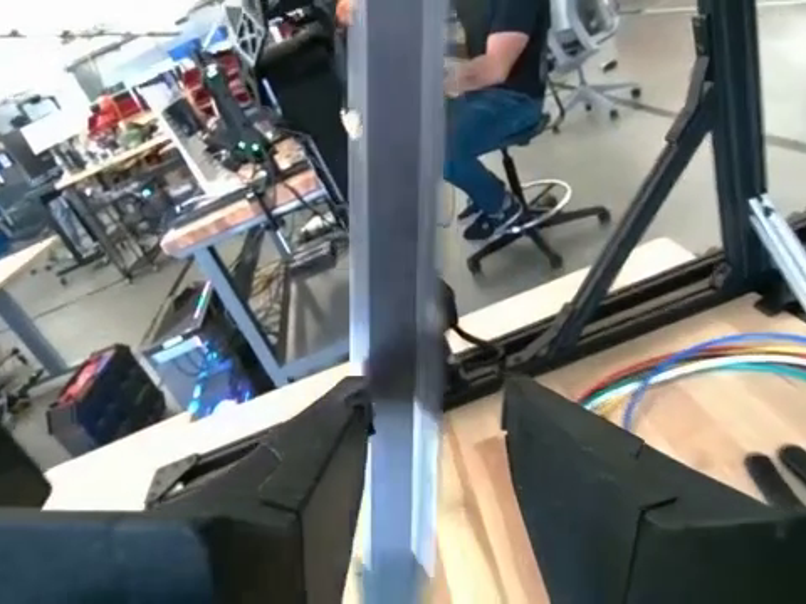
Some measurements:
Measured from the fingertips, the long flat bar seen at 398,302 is 2 centimetres away.
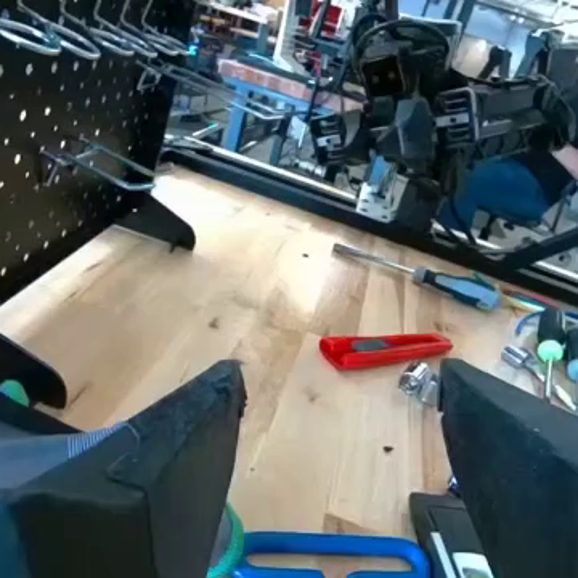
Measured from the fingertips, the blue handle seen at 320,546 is 18 centimetres away.
